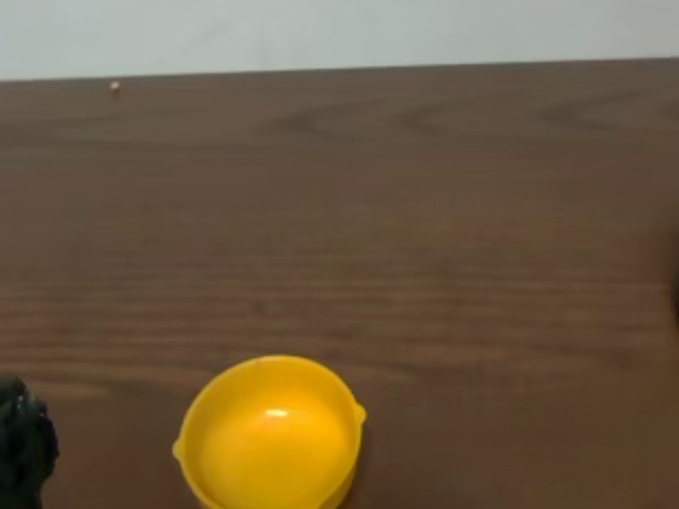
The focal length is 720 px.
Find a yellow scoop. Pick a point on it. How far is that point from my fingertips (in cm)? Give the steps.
Where the fingertips would meet: at (385, 428), depth ≈ 9.5 cm
Yellow scoop: at (270, 430), depth ≈ 28.2 cm
Forward = object depth − fingertip depth = 28.2 − 9.5 = 18.7 cm
Right of the fingertips ≈ -4.7 cm
Down from the fingertips ≈ 6.7 cm
Straight-line distance = √(forward² + right² + down²) = √(18.7² + (-4.7)² + 6.7²) = 20.4 cm
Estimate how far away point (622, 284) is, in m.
0.37
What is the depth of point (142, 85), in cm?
58.1
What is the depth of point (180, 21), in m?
0.57
